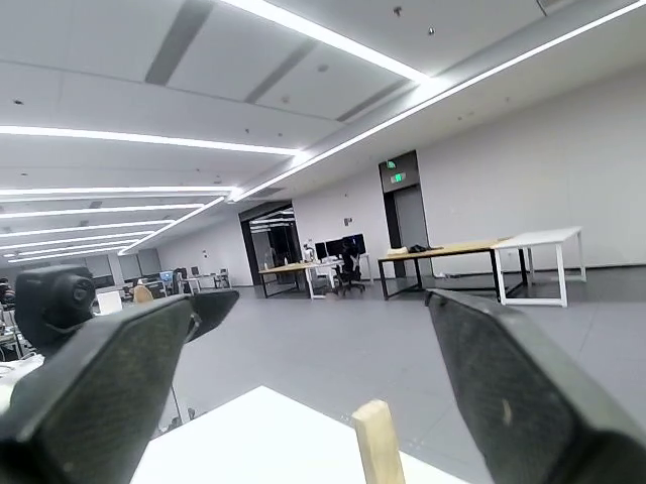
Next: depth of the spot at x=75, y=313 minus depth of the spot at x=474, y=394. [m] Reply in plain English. About 0.17 m.
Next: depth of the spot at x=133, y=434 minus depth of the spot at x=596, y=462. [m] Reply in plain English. About 0.02 m.
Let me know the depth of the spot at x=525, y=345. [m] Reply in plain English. That's 0.06 m.
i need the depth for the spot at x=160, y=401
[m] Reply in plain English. Depth: 0.08 m.
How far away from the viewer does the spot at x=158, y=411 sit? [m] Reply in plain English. Approximately 0.08 m.
